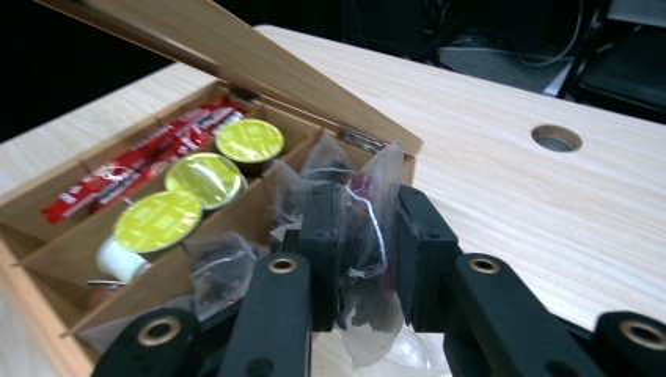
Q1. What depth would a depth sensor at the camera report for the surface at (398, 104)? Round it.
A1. 44 centimetres

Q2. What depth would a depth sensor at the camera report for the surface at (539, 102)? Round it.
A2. 42 centimetres

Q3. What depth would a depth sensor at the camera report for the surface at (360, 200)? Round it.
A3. 8 centimetres

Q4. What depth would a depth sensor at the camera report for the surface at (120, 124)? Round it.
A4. 44 centimetres

